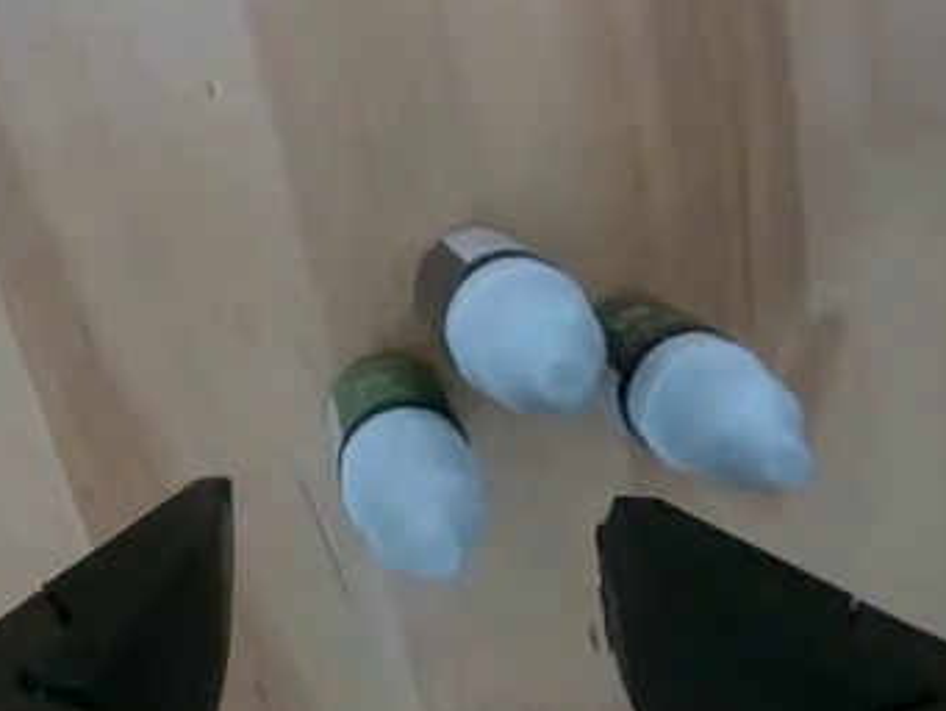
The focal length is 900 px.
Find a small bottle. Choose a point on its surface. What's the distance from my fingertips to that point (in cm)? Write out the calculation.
Where the fingertips would meet: pixel (429, 523), depth: about 11.0 cm
Small bottle: pixel (706, 409), depth: about 10.7 cm
Ahead = object depth - fingertip depth = 10.7 - 11.0 = -0.3 cm
Right of the fingertips: about 3.3 cm
Down from the fingertips: about -1.4 cm
Distance = sqrt(ahead^2 + right^2 + down^2) = sqrt((-0.3)^2 + 3.3^2 + (-1.4)^2) = 3.6 cm
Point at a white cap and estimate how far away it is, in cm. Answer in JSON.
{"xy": [409, 467], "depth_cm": 10.6}
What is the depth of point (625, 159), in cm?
13.8
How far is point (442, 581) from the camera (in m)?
0.16
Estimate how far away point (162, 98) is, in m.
0.13
